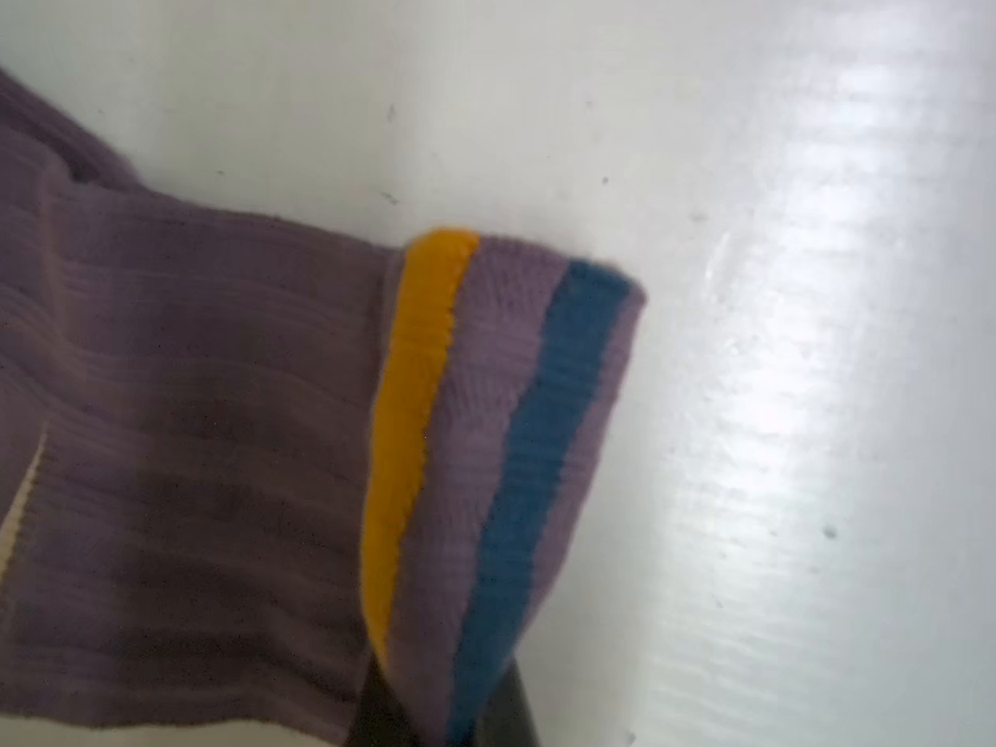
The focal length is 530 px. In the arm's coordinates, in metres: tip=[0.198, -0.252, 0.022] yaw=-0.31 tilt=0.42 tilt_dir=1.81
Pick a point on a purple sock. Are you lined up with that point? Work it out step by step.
Purple sock: at (175, 412)
Where the gripper would land: (456, 607)
Gap right in the image ≈ -0.053 m
Gap up in the image ≈ 0.039 m
Image right, in the arm's axes = (cos(yaw), sin(yaw)) = (cos(-0.31), sin(-0.31)) = (0.952, -0.305)
Image up, in the arm's axes = (-sin(yaw), cos(yaw)) = (0.305, 0.952)
Move = gap right × image right + gap up × image up = -0.053 × (0.952, -0.305) + 0.039 × (0.305, 0.952) = (-0.039, 0.053) m
New position = tip + move = (0.198, -0.252) + (-0.039, 0.053) = (0.159, -0.199) m
Length of the move = √((-0.039)² + 0.053²) = 0.066 m
Lined up (within 0.02 m)? 0.066 ≥ 0.02, so no
